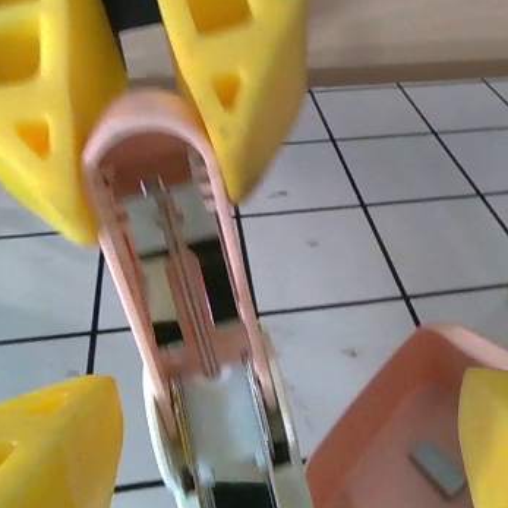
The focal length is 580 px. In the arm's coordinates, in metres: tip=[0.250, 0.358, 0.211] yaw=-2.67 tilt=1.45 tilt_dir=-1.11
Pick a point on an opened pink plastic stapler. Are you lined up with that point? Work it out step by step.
Opened pink plastic stapler: at (173, 271)
Going straight down, the gripper lands at: (278, 502)
Gap right in the picture ≈ -0.021 m
Gap up in the picture ≈ 0.021 m
Picture right, in the arm's axes = (cos(yaw), sin(yaw)) = (cos(-2.67), sin(-2.67)) = (-0.891, -0.454)
Picture up, in the arm's axes = (-sin(yaw), cos(yaw)) = (0.454, -0.891)
Move = gap right × picture right + gap up × picture up = -0.021 × (-0.891, -0.454) + 0.021 × (0.454, -0.891) = (0.028, -0.009) m
Goal = tip + move = (0.250, 0.358) + (0.028, -0.009) = (0.278, 0.349) m
Length of the move = √(0.028² + (-0.009)²) = 0.029 m
Lined up (within 0.02 m)? 0.029 ≥ 0.02, so no
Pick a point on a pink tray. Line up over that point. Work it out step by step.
Pink tray: at (375, 417)
Going straight down, the gripper lands at: (278, 502)
Gap right in the picture ≈ 0.057 m
Gap up in the picture ≈ 0.120 m
Picture right, in the arm's axes = (cos(yaw), sin(yaw)) = (cos(-2.67), sin(-2.67)) = (-0.891, -0.454)
Picture up, in the arm's axes = (-sin(yaw), cos(yaw)) = (0.454, -0.891)
Move = gap right × picture right + gap up × picture up = 0.057 × (-0.891, -0.454) + 0.120 × (0.454, -0.891) = (0.004, -0.133) m
Goal = tip + move = (0.250, 0.358) + (0.004, -0.133) = (0.254, 0.225) m
Length of the move = √(0.004² + (-0.133)²) = 0.133 m
Lined up already (within 0.02 m)? 0.133 ≥ 0.02, so no
